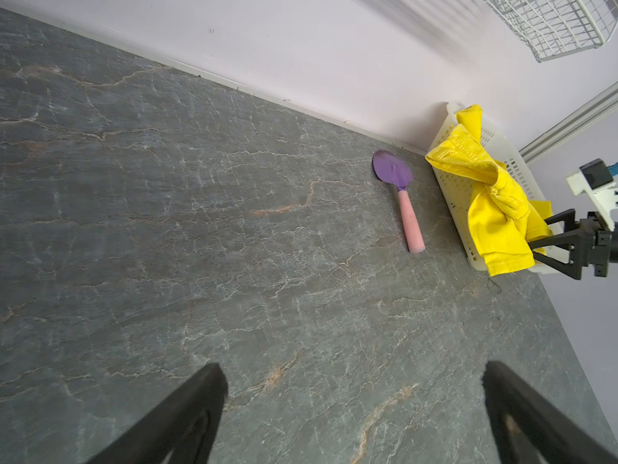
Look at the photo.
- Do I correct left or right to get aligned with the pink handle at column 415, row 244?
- right
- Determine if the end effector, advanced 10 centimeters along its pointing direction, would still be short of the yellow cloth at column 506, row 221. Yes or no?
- yes
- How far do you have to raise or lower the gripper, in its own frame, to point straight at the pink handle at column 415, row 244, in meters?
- down 0.121 meters
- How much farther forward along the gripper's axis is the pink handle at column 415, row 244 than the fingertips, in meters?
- 0.304 meters
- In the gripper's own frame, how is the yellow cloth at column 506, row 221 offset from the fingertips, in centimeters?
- right 23.7 centimeters, then down 7.7 centimeters, then forward 29.2 centimeters
